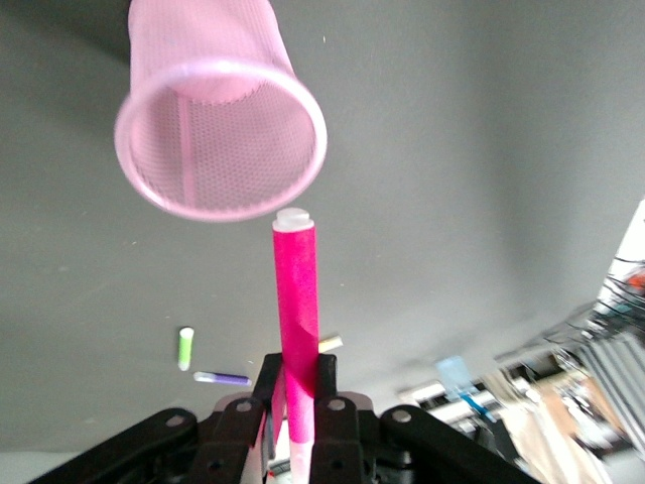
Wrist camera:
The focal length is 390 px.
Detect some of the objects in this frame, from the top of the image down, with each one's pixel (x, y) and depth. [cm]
pink mesh cup: [216, 122]; 23.5 cm
green marker: [186, 334]; 50.8 cm
purple marker: [212, 377]; 67.8 cm

